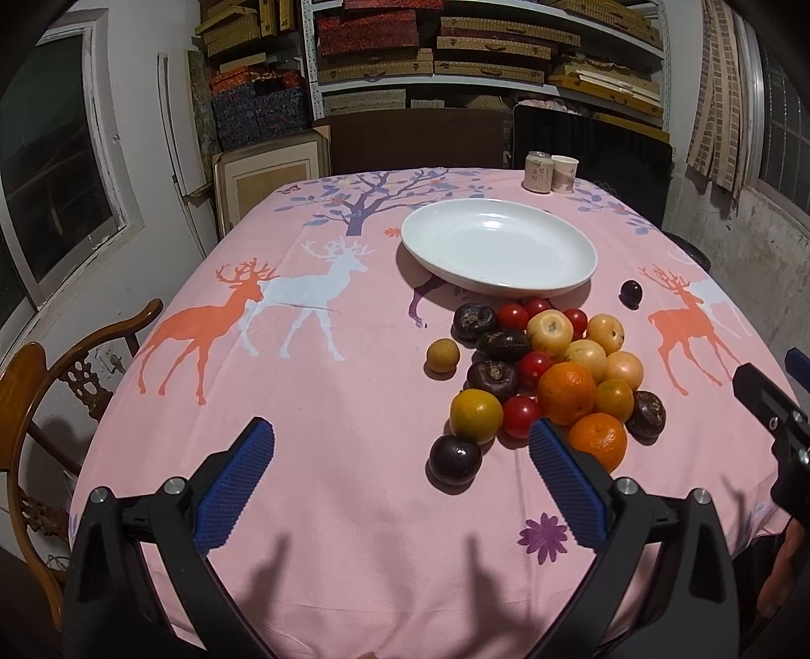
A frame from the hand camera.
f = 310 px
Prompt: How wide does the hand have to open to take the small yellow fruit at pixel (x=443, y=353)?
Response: 27mm, roughly.

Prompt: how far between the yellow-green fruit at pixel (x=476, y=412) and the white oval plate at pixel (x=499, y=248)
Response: 277mm or so.

